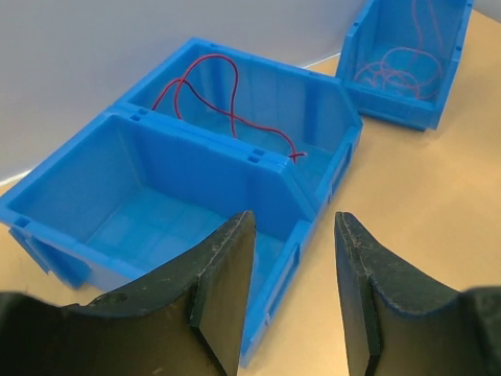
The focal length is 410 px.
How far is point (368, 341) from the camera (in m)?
0.071
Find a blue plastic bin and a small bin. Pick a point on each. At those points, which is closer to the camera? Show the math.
Blue plastic bin: at (384, 27), depth ≈ 70.2 cm
Small bin: at (134, 191), depth ≈ 48.1 cm
Depths: 48.1 < 70.2
Closer to the camera: small bin
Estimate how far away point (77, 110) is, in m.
0.498
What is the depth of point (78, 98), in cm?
48.9
